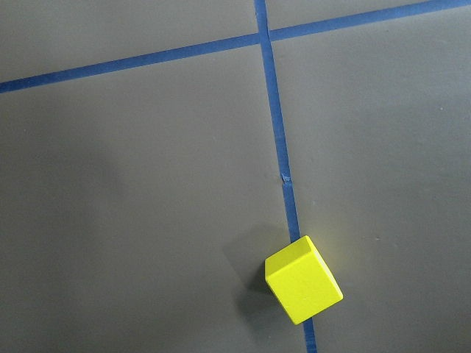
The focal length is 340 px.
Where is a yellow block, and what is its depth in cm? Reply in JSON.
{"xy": [299, 279], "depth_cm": 28.5}
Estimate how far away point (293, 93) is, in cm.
31.7
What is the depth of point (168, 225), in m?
0.337
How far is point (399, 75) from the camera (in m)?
0.309
